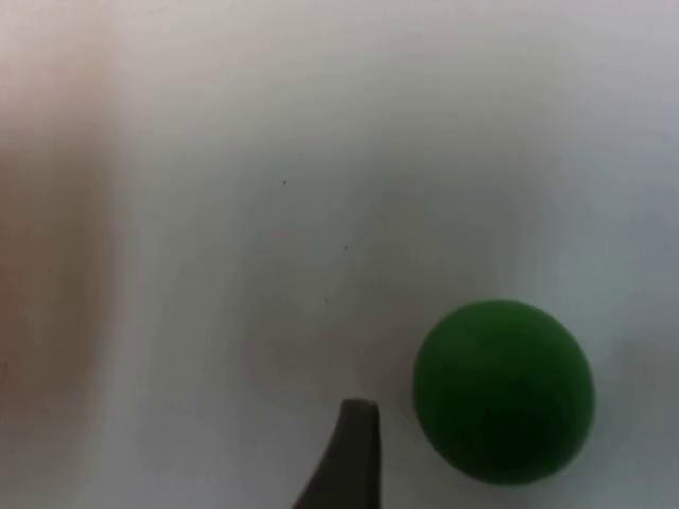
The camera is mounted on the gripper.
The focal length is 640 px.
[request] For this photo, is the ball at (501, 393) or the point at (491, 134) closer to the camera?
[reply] the ball at (501, 393)
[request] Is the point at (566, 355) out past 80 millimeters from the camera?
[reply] yep
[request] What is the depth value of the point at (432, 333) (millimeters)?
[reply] roughly 171 millimeters
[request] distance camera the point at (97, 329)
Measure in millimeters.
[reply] roughly 196 millimeters
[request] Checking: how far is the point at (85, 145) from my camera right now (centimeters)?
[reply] roughly 20.1 centimeters
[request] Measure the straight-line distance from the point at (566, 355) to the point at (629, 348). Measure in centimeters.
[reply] roughly 3.3 centimeters
